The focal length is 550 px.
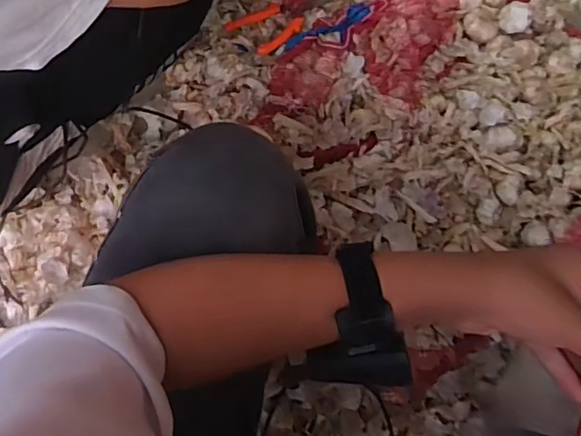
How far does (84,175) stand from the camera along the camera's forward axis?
80.3 cm

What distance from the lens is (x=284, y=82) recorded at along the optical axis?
85.1 centimetres

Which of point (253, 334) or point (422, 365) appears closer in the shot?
point (253, 334)

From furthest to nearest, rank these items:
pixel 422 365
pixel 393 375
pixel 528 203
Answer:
pixel 528 203, pixel 422 365, pixel 393 375

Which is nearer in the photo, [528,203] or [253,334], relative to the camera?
[253,334]

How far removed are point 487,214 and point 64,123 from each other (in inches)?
25.43

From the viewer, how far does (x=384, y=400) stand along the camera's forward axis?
85.2 cm

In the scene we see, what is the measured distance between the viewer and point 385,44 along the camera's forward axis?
0.90 metres

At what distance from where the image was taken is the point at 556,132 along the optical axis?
0.95 metres

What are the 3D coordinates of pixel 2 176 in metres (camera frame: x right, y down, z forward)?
(-0.299, -0.042, 0.532)

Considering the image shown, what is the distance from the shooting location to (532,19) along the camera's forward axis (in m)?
0.95

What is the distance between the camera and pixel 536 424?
0.56 m

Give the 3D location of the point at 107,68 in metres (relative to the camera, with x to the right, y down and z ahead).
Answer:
(-0.208, -0.170, 0.587)

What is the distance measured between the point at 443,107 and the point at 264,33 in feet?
1.00

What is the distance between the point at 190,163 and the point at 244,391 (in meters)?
0.20

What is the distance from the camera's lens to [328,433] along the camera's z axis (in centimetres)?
84.0

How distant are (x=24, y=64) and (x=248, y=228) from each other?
19.4cm

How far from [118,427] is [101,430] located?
1.5cm

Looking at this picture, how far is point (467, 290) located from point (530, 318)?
0.04 meters

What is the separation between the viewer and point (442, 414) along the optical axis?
870mm

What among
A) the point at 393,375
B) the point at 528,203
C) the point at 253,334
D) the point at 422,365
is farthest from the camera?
the point at 528,203

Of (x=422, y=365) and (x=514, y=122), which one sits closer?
(x=422, y=365)

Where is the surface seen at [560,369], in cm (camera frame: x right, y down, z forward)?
(17.6, 9.7, 43.1)
